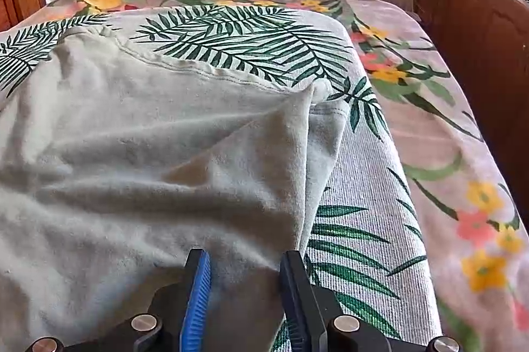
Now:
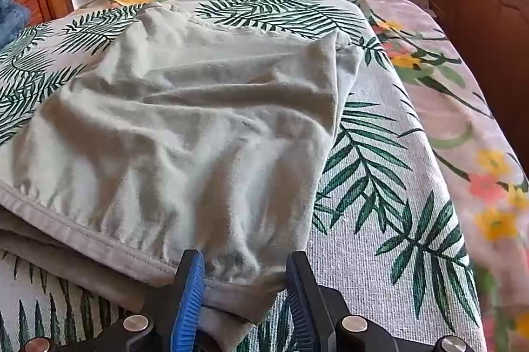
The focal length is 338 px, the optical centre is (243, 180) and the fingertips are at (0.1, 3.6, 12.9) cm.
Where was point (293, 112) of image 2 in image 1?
[233, 243]
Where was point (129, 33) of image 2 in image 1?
[33, 80]
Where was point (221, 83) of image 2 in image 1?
[133, 175]
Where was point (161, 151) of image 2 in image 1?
[36, 313]
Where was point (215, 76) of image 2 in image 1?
[130, 159]
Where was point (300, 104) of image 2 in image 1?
[245, 226]
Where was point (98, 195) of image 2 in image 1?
out of view
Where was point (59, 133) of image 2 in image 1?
out of view
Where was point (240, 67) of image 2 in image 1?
[165, 143]
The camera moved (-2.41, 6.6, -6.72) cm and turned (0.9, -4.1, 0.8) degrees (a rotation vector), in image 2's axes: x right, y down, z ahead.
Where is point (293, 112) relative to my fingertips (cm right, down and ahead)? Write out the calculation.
Same point in image 1: (233, 243)
Lens distortion: small
With the camera's turn undone = (233, 243) rotated by (-0.9, 4.1, -0.8) degrees = (258, 249)
Disparity in y = 249 - 112 = 137 px
Pixels from centre = 249 - 180 = 69 px
Depth = (focal length · move down - pixels from centre · move ahead) / disparity = (338 · 6.6 - 69 · (-6.72)) / 137 = (2230.8 - (-463.68)) / 137 = 2694.48 / 137 = 19.7 cm
Right of the camera ≈ 2.9 cm
Down from the camera ≈ -4.1 cm
Offset = (right, down, depth) - fingertips = (2.9, -4.1, 19.7) - (0.1, 3.6, 12.9) = (2.8, -7.7, 6.8) cm
Would the fingertips close on that exact spot? no
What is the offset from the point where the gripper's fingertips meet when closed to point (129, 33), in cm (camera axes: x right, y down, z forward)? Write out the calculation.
Same point in image 1: (33, 80)
Lens distortion: too large to triangulate
Depth ≈ 25.8 cm
Right of the camera ≈ -9.8 cm
Down from the camera ≈ -12.6 cm
Offset = (right, down, depth) - fingertips = (-9.8, -12.6, 25.8) - (0.1, 3.6, 12.9) = (-9.9, -16.2, 12.9) cm
Would the fingertips close on that exact spot? no
